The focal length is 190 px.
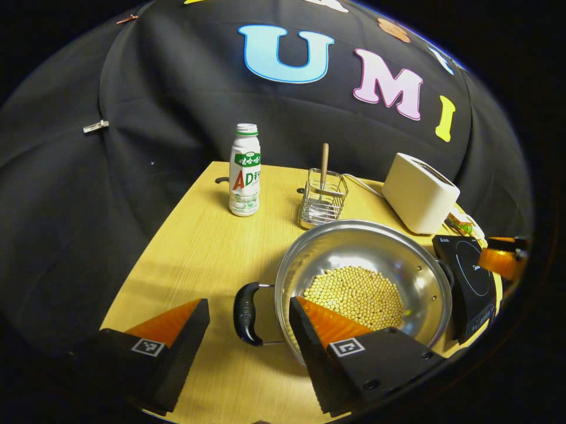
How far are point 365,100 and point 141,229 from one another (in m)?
1.031

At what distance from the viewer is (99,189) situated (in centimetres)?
37.2

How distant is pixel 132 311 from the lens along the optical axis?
152mm

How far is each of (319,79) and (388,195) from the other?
0.499 metres

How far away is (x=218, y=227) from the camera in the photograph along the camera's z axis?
1.092 feet

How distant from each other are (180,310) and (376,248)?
0.297 meters

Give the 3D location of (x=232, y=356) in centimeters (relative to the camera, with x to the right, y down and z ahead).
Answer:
(-4.8, 18.5, 14.9)

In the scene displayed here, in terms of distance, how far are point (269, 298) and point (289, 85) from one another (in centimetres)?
68.5

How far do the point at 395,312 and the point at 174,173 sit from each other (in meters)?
0.792

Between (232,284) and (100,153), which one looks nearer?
(232,284)

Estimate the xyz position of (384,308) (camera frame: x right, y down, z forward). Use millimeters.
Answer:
(163, 163, 225)

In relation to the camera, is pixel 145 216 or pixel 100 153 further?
pixel 145 216

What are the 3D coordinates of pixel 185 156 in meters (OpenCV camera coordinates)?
(-0.344, -0.234, 0.598)

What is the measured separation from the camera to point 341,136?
667mm

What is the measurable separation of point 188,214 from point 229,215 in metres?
0.083

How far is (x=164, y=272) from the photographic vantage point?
222 mm

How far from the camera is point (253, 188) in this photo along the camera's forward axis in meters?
0.345

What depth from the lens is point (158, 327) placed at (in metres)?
0.075

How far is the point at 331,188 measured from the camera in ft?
1.328

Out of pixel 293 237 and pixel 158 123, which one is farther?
pixel 158 123

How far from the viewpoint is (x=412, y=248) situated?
26.2 cm

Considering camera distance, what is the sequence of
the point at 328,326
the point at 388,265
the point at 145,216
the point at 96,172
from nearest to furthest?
the point at 328,326, the point at 388,265, the point at 96,172, the point at 145,216

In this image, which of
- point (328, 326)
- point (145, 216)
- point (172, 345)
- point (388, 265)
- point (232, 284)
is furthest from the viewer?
point (145, 216)
